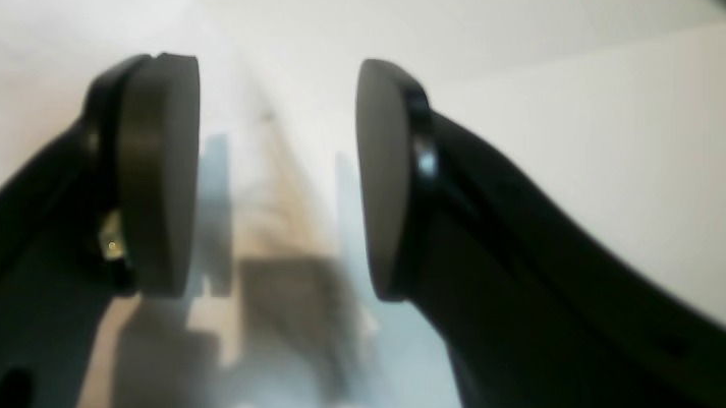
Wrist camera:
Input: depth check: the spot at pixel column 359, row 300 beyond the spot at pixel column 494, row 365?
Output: Yep
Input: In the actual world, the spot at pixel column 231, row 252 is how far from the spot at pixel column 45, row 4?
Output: About 104 mm
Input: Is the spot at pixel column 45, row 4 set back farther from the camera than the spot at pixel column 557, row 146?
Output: Nope
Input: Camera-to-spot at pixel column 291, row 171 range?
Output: About 185 mm
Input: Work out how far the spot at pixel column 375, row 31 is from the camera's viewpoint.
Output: About 192 mm
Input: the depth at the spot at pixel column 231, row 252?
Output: About 181 mm
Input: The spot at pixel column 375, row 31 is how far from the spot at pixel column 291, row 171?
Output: About 57 mm
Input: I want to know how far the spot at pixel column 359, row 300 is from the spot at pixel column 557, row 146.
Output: About 87 mm
